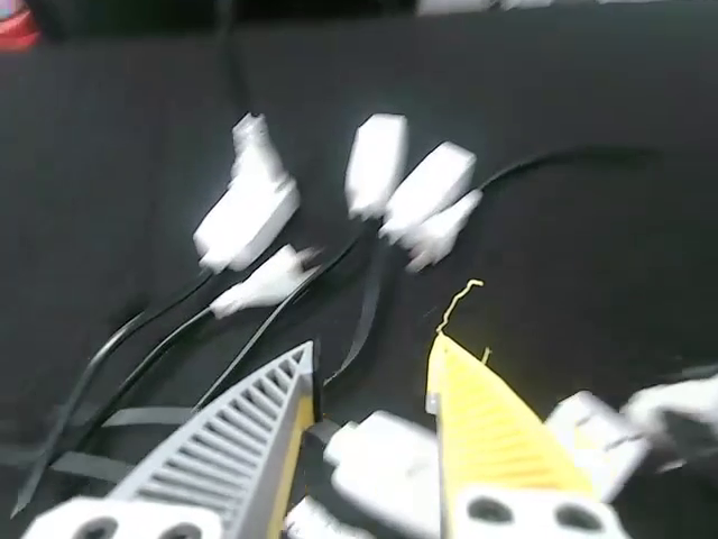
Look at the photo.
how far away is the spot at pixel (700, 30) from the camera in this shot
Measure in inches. 15.0 in, roughly.
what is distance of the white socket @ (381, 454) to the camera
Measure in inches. About 7.4 in from the camera.
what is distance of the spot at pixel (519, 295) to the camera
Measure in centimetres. 24.7 cm from the camera.
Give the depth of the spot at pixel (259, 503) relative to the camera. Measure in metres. Estimated at 0.081 m.
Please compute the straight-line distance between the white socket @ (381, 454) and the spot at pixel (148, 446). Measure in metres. Best guess: 0.097 m.
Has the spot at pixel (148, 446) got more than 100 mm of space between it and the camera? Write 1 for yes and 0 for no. 1
